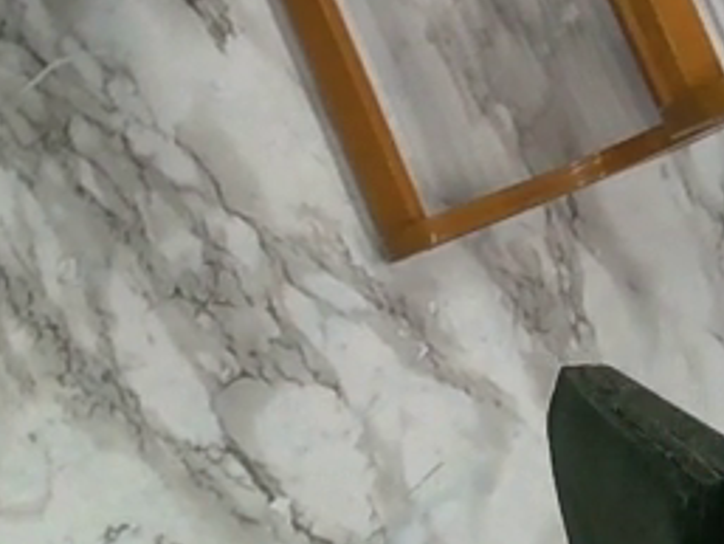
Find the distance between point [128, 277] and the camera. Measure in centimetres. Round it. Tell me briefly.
Point [128, 277] sits 43 centimetres from the camera.
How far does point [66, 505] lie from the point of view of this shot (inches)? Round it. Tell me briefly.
In this image, the depth of point [66, 505] is roughly 16 inches.
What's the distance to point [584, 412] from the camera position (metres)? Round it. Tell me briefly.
Looking through the camera, point [584, 412] is about 0.14 metres away.
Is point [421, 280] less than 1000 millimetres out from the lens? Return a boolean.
True
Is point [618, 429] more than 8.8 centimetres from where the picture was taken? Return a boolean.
True
